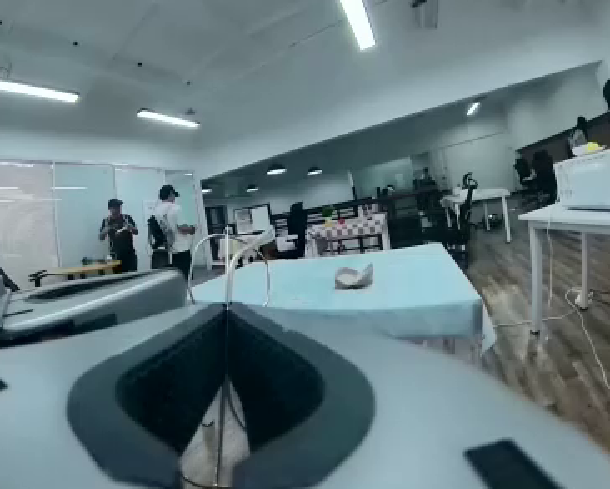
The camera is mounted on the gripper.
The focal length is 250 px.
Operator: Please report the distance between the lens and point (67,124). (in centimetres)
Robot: 246
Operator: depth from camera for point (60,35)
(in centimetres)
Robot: 134
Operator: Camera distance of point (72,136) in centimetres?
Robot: 257
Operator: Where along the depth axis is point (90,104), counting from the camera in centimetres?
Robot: 276
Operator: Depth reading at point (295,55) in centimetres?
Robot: 352
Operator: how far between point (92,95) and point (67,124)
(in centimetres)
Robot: 68
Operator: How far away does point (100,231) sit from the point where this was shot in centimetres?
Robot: 306
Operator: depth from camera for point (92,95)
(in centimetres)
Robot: 265
